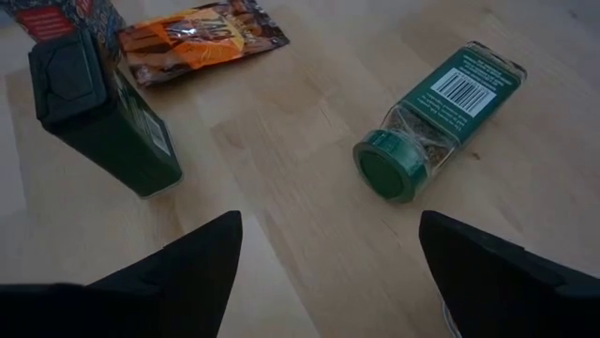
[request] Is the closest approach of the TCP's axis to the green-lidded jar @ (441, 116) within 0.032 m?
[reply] No.
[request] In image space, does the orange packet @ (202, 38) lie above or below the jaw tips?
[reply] Above.
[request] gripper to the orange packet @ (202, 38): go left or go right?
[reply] Left.
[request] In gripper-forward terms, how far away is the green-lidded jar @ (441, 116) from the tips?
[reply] ~2.8 in.
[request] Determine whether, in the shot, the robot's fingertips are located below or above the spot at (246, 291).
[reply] Above.
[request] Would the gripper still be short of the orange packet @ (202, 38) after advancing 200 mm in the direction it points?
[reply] No.
